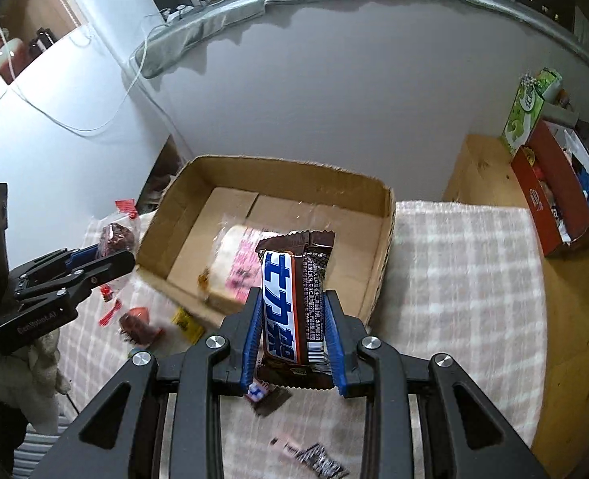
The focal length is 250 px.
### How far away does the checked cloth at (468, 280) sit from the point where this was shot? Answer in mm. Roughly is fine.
210 millimetres

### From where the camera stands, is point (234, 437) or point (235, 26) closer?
Point (234, 437)

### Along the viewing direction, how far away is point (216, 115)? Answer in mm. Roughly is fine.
647 millimetres

